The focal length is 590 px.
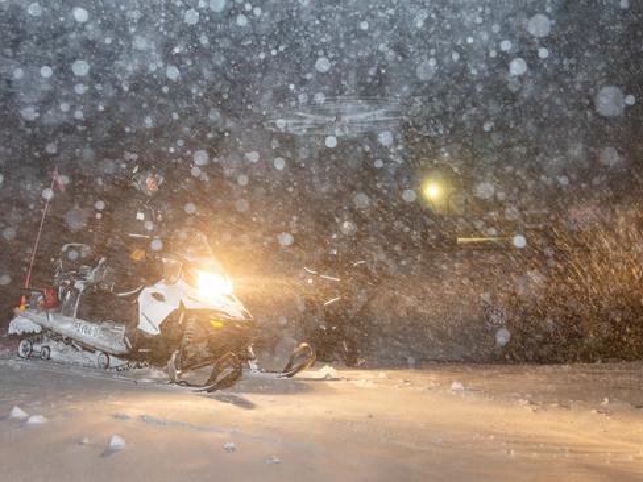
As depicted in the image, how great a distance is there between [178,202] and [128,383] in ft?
30.0

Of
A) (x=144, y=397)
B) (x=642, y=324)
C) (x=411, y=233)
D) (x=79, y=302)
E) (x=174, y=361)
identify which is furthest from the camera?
(x=411, y=233)

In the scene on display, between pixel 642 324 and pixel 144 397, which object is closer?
pixel 144 397

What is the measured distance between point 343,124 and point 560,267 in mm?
5455

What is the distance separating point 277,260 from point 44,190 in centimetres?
593

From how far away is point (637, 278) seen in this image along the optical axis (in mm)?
11487

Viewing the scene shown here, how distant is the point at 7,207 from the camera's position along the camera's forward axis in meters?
14.2

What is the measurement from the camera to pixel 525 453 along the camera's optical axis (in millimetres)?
3442

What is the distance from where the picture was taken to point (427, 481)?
103 inches

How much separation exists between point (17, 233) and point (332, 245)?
792cm

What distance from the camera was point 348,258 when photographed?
1440cm

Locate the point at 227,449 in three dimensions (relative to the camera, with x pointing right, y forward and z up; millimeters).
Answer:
(-471, 2933, -1042)

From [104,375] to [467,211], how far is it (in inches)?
353

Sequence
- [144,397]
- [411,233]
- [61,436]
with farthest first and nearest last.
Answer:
[411,233] > [144,397] > [61,436]

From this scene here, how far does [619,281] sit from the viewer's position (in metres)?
11.7

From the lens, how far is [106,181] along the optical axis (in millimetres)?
13733

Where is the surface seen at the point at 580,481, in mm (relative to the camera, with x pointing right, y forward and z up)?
(1169, 2776, -1089)

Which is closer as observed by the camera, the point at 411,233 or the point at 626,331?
the point at 626,331

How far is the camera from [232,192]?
14226mm

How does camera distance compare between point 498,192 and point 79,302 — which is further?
point 498,192

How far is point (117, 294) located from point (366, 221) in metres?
8.01

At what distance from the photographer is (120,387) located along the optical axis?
17.2 ft

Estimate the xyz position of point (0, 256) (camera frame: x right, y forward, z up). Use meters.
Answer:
(-8.04, 14.34, -0.38)
